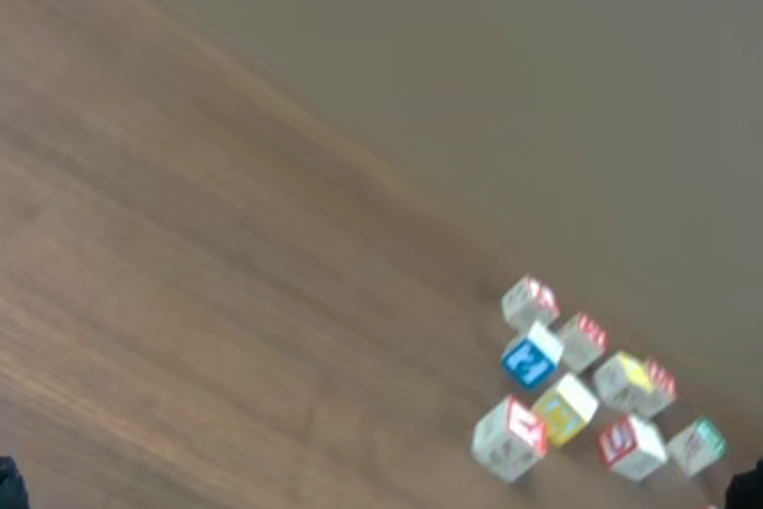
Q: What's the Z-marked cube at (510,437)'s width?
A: From the image, the width of the Z-marked cube at (510,437) is estimated at 41 millimetres.
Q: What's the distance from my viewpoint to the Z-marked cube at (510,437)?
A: The camera is separated from the Z-marked cube at (510,437) by 417 millimetres.
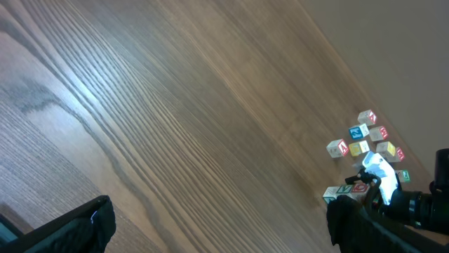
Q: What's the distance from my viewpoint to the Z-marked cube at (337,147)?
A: The camera is separated from the Z-marked cube at (337,147) by 501 millimetres.
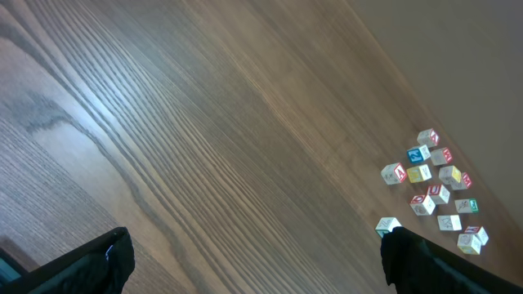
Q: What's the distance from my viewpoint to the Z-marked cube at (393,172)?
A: The camera is separated from the Z-marked cube at (393,172) by 501 millimetres.
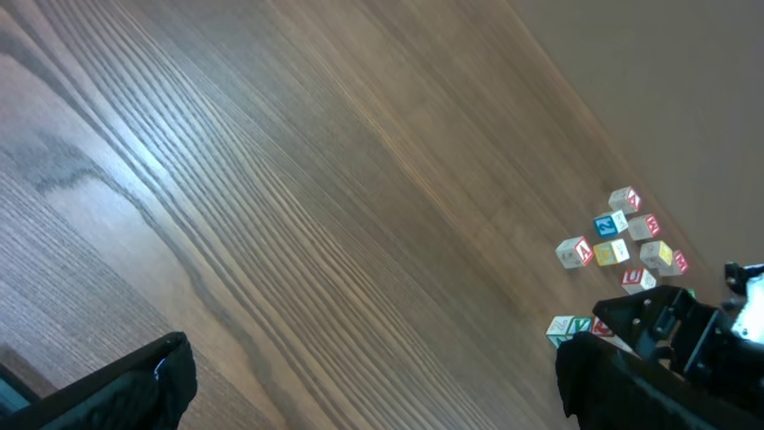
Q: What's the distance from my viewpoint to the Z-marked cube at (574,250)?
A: The camera is separated from the Z-marked cube at (574,250) by 499 millimetres.
